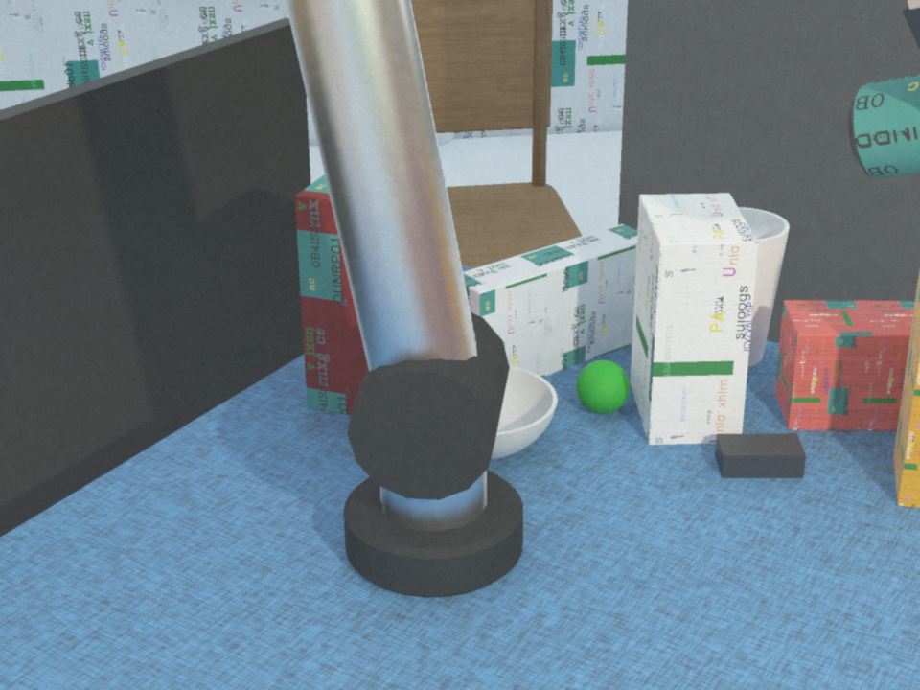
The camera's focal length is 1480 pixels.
- How far is the box at <561, 300> from me, looking through this camera? (in cm)
= 114.7
- Nearer to camera: the block at <760, 455>, or point <770, 228>?
= block at <760, 455>
- Depth estimate for point <666, 340>, please. (in cm)
= 103.1
- Which has the lower depth value, point <756, 329> or point <756, 516>?
= point <756, 516>
- Next, the distance between the box at <561, 300> and point <756, 516>. (in cm)
= 25.1
- For this photo, is the ball at <603, 386> or point <163, 413> closer to the camera?
= ball at <603, 386>
- Please tell me the depth of point <913, 495> as seen from the camera. (in cm)
= 98.6
